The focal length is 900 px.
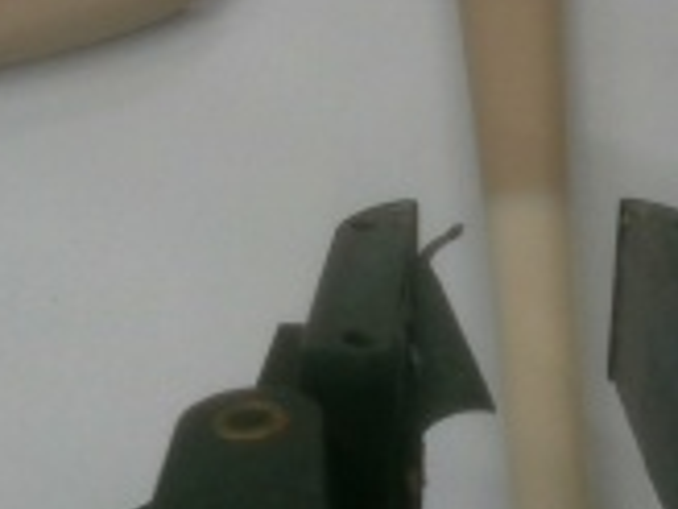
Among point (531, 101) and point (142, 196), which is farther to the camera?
point (142, 196)

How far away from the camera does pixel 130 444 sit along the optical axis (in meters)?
0.196

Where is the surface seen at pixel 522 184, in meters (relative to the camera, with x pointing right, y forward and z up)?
(0.035, 0.166, 0.013)

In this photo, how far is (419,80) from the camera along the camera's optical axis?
0.199 m

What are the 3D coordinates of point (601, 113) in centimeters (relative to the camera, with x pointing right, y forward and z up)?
(5.5, 18.1, 2.9)

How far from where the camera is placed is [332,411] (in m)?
0.077

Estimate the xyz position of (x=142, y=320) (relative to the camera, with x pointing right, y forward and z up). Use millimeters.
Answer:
(-43, 205, -14)

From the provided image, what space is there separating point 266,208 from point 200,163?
2.2cm

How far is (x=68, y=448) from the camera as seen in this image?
202 millimetres

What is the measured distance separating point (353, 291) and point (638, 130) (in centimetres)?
11.3

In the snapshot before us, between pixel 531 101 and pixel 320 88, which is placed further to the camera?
pixel 320 88

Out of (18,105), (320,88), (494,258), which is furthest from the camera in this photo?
(18,105)

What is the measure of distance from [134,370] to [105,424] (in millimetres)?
13

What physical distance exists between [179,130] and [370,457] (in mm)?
155

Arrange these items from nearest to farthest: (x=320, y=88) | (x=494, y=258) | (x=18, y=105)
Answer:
(x=494, y=258) → (x=320, y=88) → (x=18, y=105)

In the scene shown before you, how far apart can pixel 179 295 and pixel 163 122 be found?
4.5 centimetres

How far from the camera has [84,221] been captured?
0.721 feet

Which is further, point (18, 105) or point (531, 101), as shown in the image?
point (18, 105)

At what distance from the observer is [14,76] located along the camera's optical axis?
0.243 metres

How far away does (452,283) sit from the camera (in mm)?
181

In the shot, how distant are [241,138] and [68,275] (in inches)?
2.02

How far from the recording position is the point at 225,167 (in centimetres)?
21.0

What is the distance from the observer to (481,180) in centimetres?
17.5
